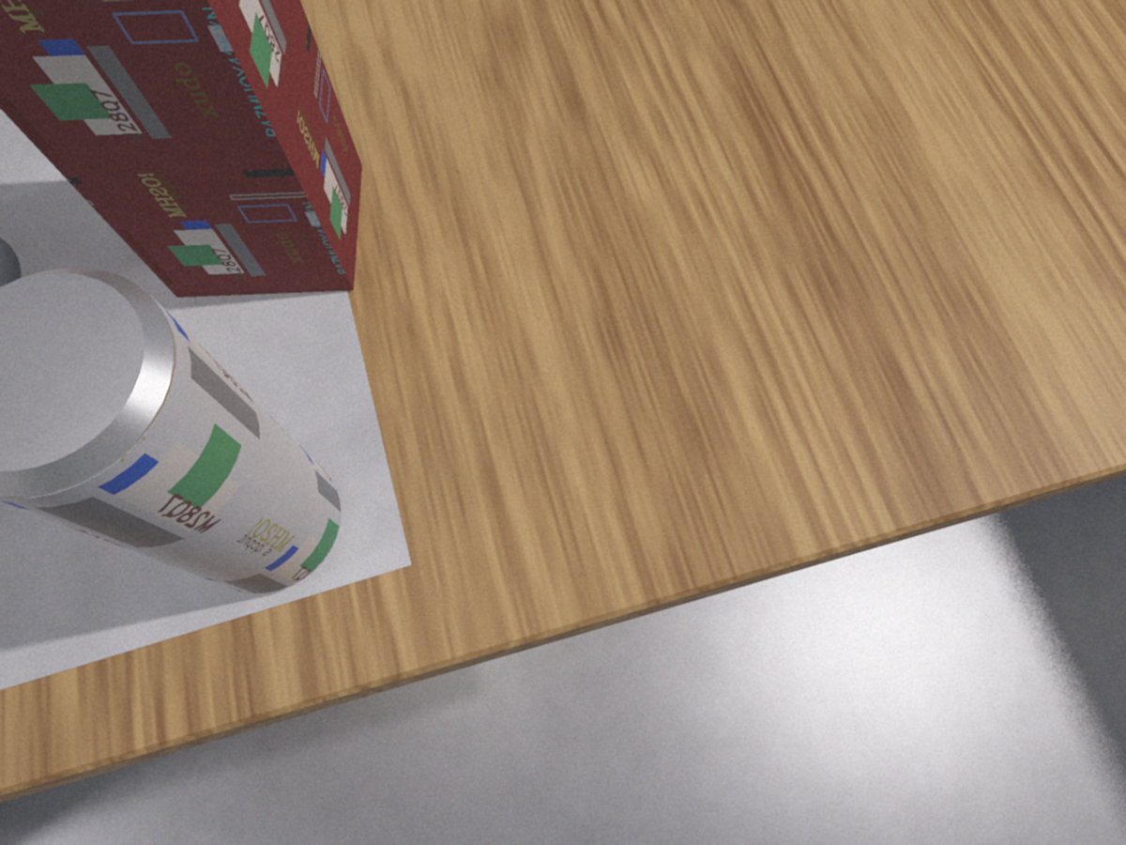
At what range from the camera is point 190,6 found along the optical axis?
0.19 m

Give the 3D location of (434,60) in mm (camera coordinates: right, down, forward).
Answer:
(-62, -175, 362)

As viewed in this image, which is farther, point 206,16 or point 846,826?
point 846,826

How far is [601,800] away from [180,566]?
0.83 meters

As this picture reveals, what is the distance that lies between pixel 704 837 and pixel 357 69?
0.90 m

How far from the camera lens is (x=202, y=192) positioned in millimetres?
253

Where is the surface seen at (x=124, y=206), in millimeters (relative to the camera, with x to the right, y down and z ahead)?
(-151, -75, 258)

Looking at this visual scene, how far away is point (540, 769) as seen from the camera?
93.1 cm

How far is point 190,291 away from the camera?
0.31m

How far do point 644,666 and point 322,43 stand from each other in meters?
0.82

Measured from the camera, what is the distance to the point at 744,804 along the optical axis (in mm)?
916

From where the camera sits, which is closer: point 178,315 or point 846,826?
point 178,315

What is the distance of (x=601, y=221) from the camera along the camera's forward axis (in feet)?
1.07

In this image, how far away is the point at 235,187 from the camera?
251mm

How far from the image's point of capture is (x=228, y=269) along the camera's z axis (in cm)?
29.6

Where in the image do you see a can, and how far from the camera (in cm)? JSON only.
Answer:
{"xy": [150, 437], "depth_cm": 15.5}

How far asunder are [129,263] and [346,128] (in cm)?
11.0

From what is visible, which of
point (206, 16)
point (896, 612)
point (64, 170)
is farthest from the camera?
point (896, 612)
